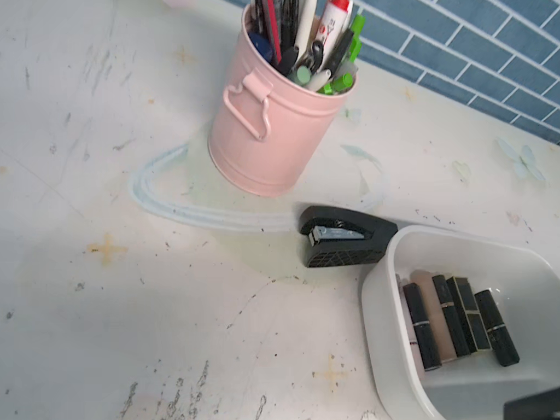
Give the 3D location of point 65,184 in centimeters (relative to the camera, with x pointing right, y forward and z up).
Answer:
(-14.9, 29.1, 1.5)

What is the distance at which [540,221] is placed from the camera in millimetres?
531

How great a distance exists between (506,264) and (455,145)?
230 millimetres

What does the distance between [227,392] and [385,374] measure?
116 millimetres

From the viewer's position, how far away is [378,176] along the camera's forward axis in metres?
0.428

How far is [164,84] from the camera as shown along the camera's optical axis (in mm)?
375

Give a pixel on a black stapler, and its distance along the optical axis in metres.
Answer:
[338, 238], 0.325 metres

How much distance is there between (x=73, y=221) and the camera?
278 mm

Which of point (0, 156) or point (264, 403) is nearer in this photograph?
point (264, 403)

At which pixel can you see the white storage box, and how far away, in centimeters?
(381, 287), 27.8 centimeters

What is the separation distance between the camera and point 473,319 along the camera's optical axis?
319 millimetres

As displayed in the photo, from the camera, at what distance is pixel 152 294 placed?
26.9 centimetres

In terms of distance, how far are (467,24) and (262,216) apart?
1.487 feet

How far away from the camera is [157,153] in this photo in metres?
0.331

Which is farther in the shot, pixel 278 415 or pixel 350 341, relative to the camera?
pixel 350 341

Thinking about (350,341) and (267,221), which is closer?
(350,341)

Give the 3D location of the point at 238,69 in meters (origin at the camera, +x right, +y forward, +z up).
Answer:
(-0.028, 0.283, 0.094)

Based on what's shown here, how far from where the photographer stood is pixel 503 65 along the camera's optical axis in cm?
59.8

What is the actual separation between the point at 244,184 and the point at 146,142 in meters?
0.085
